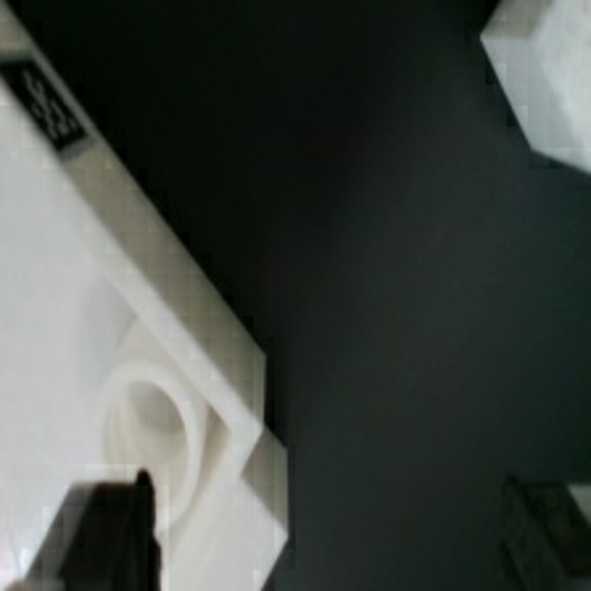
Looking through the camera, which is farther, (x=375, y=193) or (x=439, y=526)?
(x=439, y=526)

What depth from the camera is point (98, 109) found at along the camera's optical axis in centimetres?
13.6

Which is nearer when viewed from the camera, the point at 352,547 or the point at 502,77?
the point at 502,77

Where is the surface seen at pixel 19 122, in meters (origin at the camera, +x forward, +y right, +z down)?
(0.108, -0.072, -0.024)

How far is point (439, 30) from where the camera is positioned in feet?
0.451

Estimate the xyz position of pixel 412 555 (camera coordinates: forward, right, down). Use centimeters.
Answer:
(17.4, 4.7, 6.2)

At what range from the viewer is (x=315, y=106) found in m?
0.139

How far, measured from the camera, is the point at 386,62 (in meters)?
0.138

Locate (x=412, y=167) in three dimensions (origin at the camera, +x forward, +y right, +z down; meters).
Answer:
(0.145, 0.039, -0.024)

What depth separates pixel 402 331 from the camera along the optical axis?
156 millimetres

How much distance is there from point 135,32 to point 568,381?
0.173 meters

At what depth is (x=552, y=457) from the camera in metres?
0.168

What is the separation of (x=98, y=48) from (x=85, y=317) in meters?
0.052

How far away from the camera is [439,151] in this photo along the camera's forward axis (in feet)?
0.474

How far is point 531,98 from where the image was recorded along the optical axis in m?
0.127

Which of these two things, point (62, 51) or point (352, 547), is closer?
point (62, 51)

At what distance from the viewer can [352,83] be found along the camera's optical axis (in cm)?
13.9

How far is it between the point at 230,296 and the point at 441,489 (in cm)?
9.5

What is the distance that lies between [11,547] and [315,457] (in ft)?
0.391

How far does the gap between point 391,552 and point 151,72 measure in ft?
0.452
